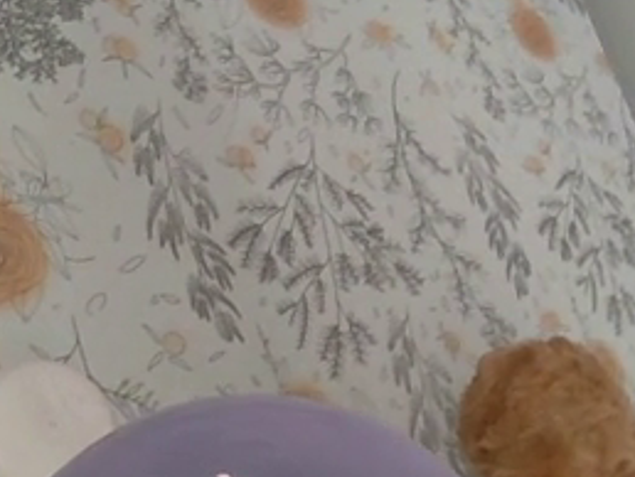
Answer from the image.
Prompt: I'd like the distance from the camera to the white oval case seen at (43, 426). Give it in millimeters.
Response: 300 millimeters

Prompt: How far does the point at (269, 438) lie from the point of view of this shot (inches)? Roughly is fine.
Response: 3 inches

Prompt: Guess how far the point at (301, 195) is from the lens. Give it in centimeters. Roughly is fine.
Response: 44 centimeters

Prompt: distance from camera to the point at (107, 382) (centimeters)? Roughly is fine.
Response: 34 centimeters

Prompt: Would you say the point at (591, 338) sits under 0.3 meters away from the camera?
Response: no

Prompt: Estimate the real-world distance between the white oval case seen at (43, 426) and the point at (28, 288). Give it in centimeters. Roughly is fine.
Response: 6 centimeters

